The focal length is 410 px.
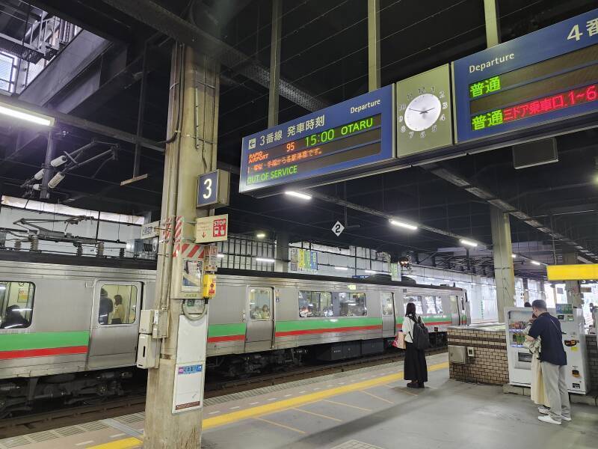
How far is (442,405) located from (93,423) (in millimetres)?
5148

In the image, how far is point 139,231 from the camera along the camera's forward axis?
17953mm

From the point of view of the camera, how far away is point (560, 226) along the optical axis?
63.6ft

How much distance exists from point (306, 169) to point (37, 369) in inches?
202

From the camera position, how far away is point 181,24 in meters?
5.04

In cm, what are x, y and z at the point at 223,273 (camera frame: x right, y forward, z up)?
(-163, 882, -106)

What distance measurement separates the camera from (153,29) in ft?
20.7

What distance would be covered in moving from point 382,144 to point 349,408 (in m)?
4.19

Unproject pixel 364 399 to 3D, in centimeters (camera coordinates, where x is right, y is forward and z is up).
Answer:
(108, 670, -289)

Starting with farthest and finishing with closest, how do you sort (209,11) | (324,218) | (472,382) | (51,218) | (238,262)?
(238,262), (324,218), (51,218), (472,382), (209,11)

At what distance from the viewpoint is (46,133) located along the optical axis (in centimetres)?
907

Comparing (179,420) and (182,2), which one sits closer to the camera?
(179,420)

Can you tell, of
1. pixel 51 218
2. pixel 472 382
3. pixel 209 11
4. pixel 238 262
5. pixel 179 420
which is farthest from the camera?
pixel 238 262

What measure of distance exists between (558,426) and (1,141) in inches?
501

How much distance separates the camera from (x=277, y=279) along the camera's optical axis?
10.1m

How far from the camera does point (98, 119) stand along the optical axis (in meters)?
9.20

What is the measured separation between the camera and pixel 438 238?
76.1ft

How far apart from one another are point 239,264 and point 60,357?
16225 mm

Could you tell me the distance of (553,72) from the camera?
10.3 ft

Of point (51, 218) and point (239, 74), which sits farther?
point (51, 218)

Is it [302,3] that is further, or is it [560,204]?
[560,204]

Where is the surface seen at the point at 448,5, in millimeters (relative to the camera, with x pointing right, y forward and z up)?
(2135, 5812, 3130)

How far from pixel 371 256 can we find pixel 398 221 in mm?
17069
